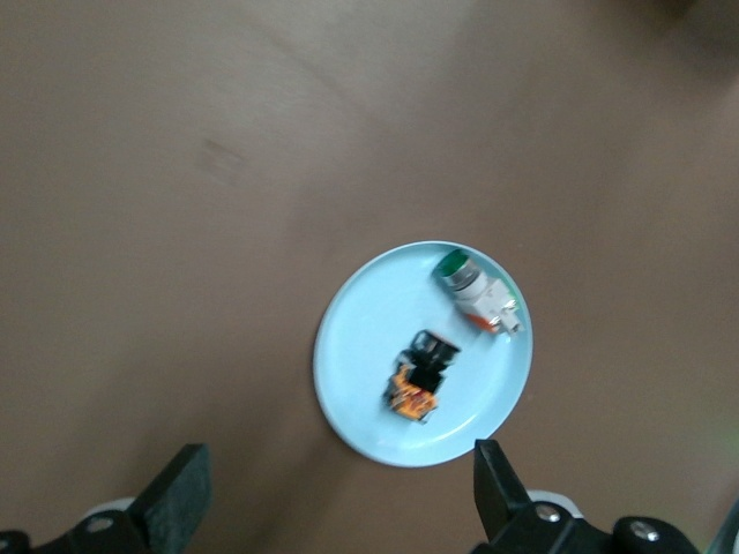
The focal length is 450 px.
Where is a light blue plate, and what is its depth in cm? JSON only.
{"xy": [394, 299], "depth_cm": 36.0}
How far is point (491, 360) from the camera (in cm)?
39.1
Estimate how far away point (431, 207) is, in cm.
36.1
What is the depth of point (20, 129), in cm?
28.0
